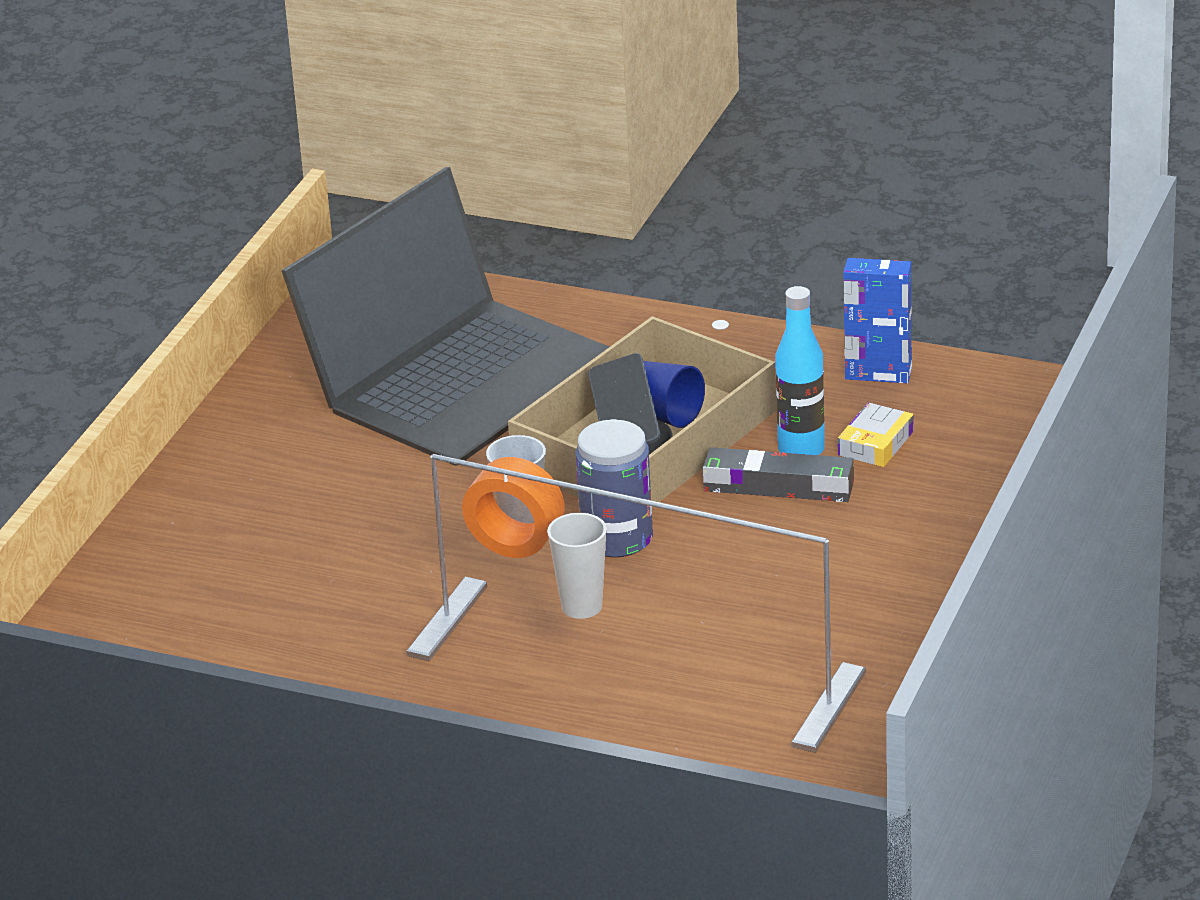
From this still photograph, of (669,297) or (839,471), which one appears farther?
(669,297)

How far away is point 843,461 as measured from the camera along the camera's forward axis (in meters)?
4.816

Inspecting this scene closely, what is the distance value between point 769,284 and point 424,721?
248.9cm

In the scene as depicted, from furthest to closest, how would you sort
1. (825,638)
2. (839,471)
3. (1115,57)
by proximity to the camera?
(1115,57) → (839,471) → (825,638)

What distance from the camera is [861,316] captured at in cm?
498.1

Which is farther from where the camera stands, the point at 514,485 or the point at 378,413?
the point at 378,413

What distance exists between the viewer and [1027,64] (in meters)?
7.189

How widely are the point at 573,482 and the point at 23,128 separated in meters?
2.637

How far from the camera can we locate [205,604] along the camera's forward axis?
469.4cm

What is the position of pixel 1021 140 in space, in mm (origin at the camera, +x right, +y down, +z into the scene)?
(763, -560, 6953)

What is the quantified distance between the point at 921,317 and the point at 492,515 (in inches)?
80.86

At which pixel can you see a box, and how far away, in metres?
[875, 434], 4.880 metres

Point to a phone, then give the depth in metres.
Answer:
(625,394), 4.881 metres

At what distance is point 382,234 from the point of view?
5.071 meters

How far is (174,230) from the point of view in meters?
6.834

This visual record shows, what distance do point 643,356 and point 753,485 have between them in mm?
320

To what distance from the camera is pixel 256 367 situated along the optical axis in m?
5.136

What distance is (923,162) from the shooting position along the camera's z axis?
6904 millimetres

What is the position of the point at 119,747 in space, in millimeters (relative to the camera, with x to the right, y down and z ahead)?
(-552, 342, 4411)
